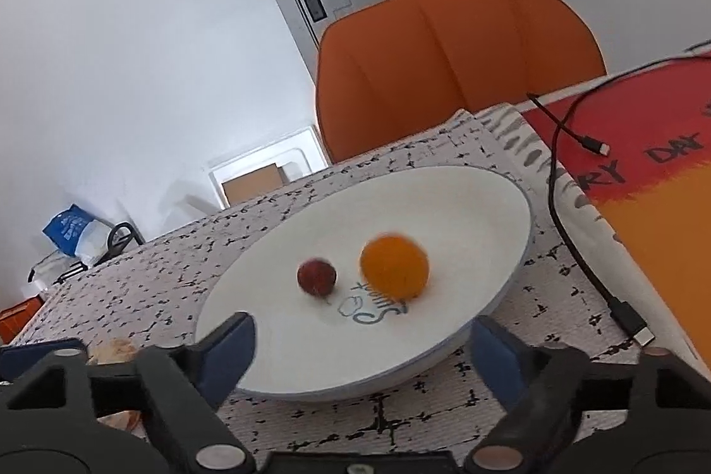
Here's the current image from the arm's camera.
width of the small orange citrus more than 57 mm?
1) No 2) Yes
1)
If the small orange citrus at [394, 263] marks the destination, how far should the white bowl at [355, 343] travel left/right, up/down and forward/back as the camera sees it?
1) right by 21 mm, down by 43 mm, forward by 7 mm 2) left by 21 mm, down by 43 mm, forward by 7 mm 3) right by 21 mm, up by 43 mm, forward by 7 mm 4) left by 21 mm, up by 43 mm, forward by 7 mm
3)
